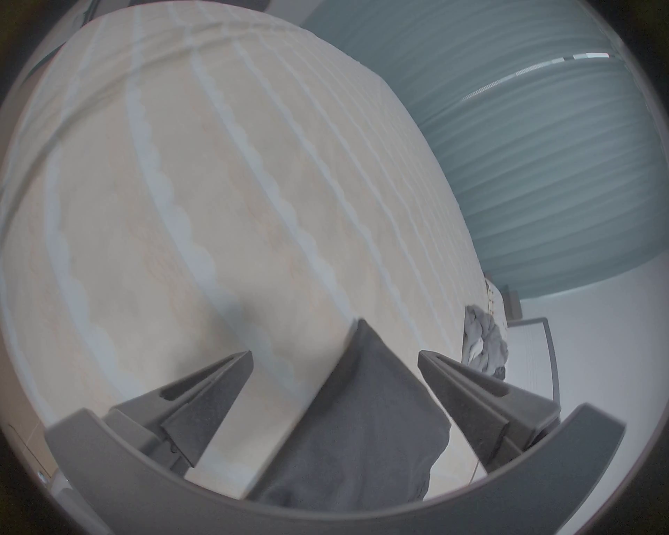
Measure the spot at column 262, row 195 to the spot at column 479, row 327, straight line. Measure in centimetres. Digits only. -> 61.0
For the spot at column 293, row 194 and the spot at column 479, row 327, whose distance to the camera is larger? -> spot at column 479, row 327
Which sits closer to the camera, the spot at column 403, row 315 or the spot at column 300, row 418, in this frame? -> spot at column 300, row 418
I'd like the distance from the camera to the spot at column 240, row 148. Measure in centimetres. Digits only. -> 12.6
camera to the spot at column 325, row 433 distance pls
Measure in centimetres. Digits only. -> 10.6
What depth would a depth sensor at the camera report for the spot at column 262, row 195, in centimetres? Digits only. -> 13.2
